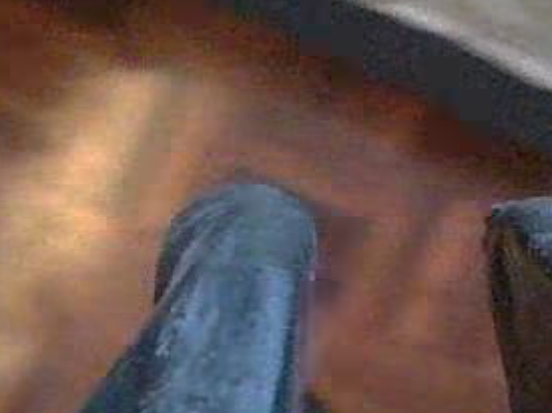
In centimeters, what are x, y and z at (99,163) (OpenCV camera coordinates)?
(-14.7, -3.6, 68.2)

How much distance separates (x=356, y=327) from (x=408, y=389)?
69mm

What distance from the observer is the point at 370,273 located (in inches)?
26.77

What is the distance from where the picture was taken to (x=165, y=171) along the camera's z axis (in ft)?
2.228

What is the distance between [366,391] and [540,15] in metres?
0.409

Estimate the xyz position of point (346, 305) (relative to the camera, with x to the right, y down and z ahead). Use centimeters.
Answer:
(5.8, 8.4, 67.9)

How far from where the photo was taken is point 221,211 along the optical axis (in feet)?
0.278

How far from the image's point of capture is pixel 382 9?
41.4 cm

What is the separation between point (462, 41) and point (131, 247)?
362 mm

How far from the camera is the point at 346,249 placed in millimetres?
680

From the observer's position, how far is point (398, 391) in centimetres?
67.8

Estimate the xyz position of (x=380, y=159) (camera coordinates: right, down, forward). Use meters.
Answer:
(0.088, -0.040, 0.682)

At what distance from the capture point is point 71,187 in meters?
0.681

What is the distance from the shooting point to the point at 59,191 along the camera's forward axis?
2.235 ft

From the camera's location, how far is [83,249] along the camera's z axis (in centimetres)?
67.5
